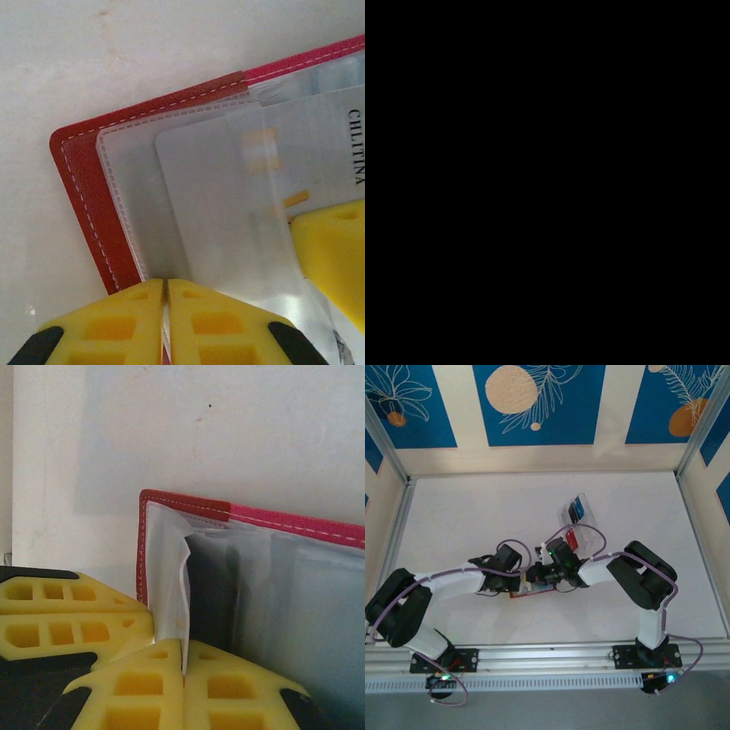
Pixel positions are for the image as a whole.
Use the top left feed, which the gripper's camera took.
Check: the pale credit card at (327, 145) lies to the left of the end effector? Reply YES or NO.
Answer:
NO.
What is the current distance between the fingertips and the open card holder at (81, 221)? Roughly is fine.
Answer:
3 cm.
